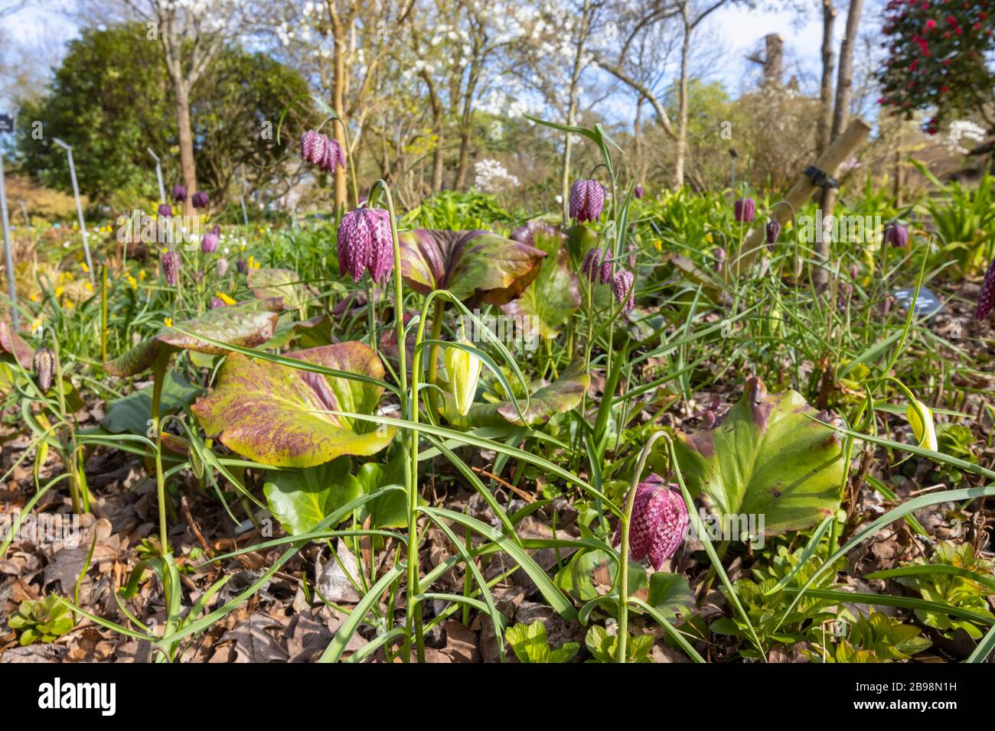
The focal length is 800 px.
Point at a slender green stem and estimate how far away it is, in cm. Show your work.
Position in the image: (410, 415)
Endpoints: (382, 180), (422, 661)
Span in the image = sqrt((422 - 382)^2 + (661 - 180)^2) = 483 px
Physical span ≈ 28.9 cm
Distance = focal length * physical span / span in the image = 800 * 28.9 / 483 = 47.9 cm
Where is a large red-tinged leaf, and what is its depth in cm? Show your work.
Position in the image: (295, 407)
Endpoints: (195, 414), (376, 402)
Span in the image = sqrt((376 - 195)^2 + (414 - 402)^2) = 181 px
Physical span ≈ 13.5 cm
Distance = focal length * physical span / span in the image = 800 * 13.5 / 181 = 59.7 cm
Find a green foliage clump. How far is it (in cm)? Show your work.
Position in the image: (537, 644)
Endpoints: (504, 634), (573, 655)
Span in the image = sqrt((573 - 504)^2 + (655 - 634)^2) = 72 px
Physical span ≈ 4.6 cm
Distance = focal length * physical span / span in the image = 800 * 4.6 / 72 = 51.1 cm
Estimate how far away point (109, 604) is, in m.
0.656
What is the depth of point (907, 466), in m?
0.732
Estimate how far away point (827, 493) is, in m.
0.567
